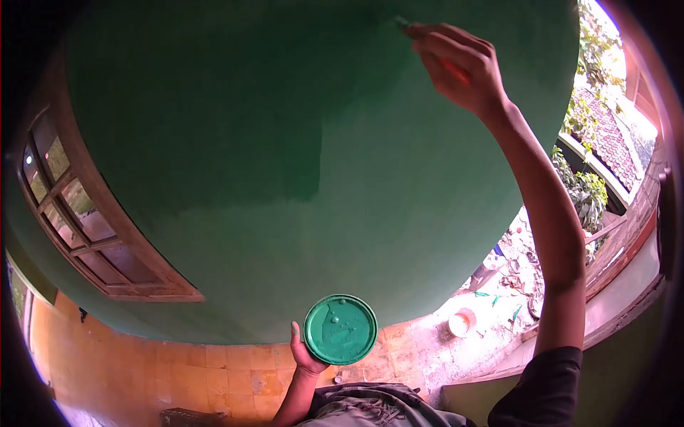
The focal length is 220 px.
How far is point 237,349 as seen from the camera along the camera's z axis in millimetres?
1288

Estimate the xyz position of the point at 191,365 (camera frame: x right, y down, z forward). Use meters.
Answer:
(-1.140, 1.083, 1.116)

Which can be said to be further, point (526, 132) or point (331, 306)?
point (331, 306)

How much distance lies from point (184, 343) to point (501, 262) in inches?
103.44

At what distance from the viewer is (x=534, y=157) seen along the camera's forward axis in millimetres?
163

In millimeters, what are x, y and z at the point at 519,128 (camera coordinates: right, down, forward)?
(200, -107, 165)

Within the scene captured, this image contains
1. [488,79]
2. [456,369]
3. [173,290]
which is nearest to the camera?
[488,79]

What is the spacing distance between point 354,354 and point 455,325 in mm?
1241

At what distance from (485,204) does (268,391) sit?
5.258 feet

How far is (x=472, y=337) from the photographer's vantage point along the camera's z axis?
1302 millimetres

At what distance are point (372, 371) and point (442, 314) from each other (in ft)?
2.33

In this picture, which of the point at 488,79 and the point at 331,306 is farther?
the point at 331,306

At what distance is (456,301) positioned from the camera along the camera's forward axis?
154.6 centimetres

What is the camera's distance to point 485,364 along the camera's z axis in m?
1.13

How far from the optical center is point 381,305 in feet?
3.35

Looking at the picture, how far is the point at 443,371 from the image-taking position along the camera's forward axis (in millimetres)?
1179

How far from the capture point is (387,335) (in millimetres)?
1406

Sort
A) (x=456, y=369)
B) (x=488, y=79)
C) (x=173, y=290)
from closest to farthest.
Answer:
(x=488, y=79) → (x=173, y=290) → (x=456, y=369)

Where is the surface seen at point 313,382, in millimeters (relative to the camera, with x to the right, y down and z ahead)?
(-62, 375, 417)

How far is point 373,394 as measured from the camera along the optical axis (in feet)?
1.09

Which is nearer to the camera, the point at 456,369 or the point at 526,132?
the point at 526,132

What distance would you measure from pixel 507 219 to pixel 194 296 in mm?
1249

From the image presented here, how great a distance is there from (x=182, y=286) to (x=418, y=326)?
1.52 metres
